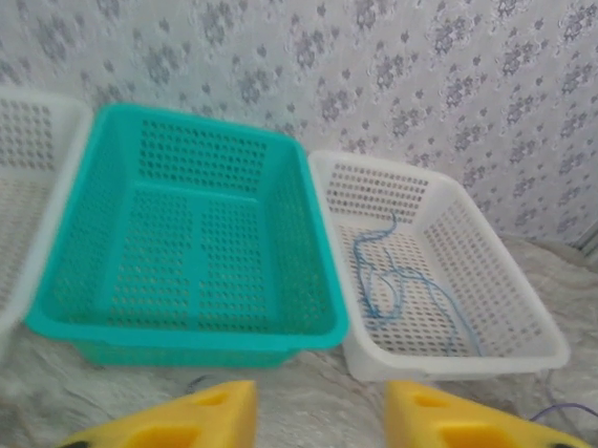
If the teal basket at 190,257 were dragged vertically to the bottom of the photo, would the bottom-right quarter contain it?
No

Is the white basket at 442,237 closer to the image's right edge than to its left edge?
Yes

